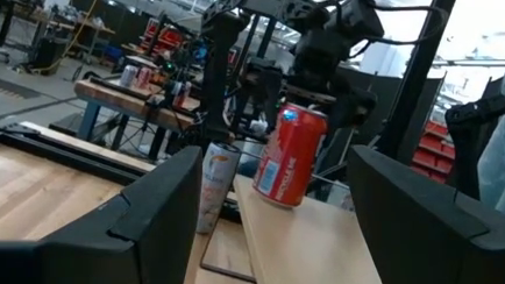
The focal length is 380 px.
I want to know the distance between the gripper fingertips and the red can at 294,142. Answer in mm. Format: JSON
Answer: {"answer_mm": 348}
